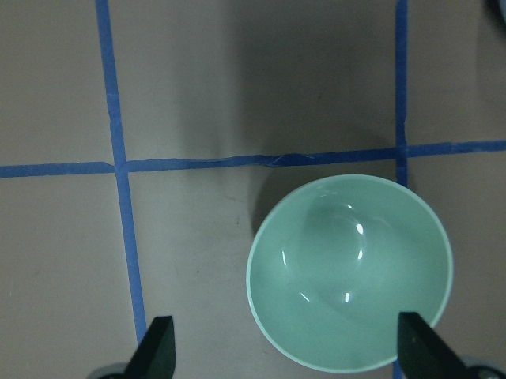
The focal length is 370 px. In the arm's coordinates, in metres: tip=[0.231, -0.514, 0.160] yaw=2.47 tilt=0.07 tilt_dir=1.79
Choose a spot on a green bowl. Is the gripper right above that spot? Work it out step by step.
Green bowl: pixel (352, 252)
Where the gripper would land: (260, 226)
Offset right in the picture ~ 0.081 m
Offset up in the picture ~ -0.025 m
Picture right, in the arm's axes = (cos(yaw), sin(yaw)) = (cos(2.47), sin(2.47)) = (-0.783, 0.622)
Picture up, in the arm's axes = (-sin(yaw), cos(yaw)) = (-0.622, -0.783)
Move = offset right * picture right + offset up * picture up = 0.081 * (-0.783, 0.622) + (-0.025) * (-0.622, -0.783) = (-0.048, 0.070) m
New position = tip + move = (0.231, -0.514) + (-0.048, 0.070) = (0.183, -0.444) m
Length of the move = sqrt((-0.048)**2 + 0.070**2) = 0.085 m
Lined up (within 0.02 m)? 0.085 >= 0.02, so no
